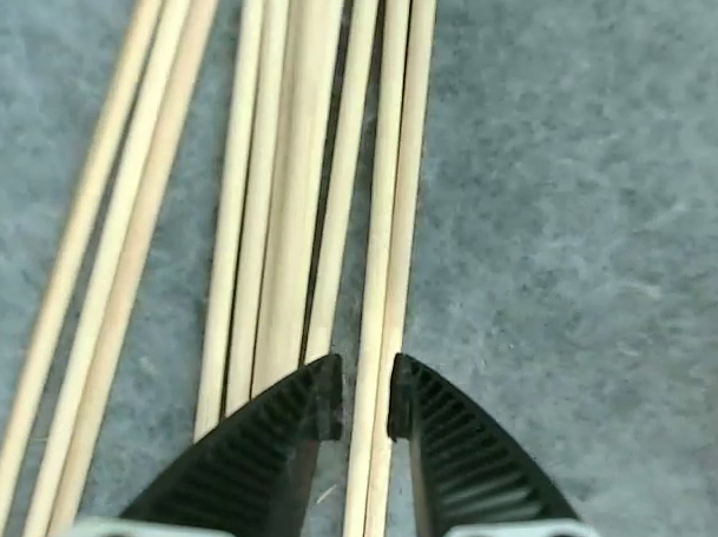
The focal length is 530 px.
### What's the camera depth reading for point (96,464)?
[A] 143mm [B] 91mm
A

### What's the camera depth reading for the others at (283,165)?
[A] 23mm [B] 74mm [C] 134mm [D] 41mm
C

### What's the camera depth reading for point (87,25)?
[A] 132mm [B] 51mm [C] 82mm [D] 213mm
A

### What's the camera depth reading for point (229,7)?
[A] 88mm [B] 132mm [C] 301mm [D] 199mm
B

### What's the camera depth reading for point (450,101)?
[A] 135mm [B] 493mm [C] 258mm
A

### What's the camera depth reading for point (584,327)?
[A] 142mm [B] 223mm
A

### Can you tell if point (408,230) is more than 340mm away from the camera?
[A] No [B] Yes
A

### is point (567,385) closer than 80mm to the camera
[A] No [B] Yes
A

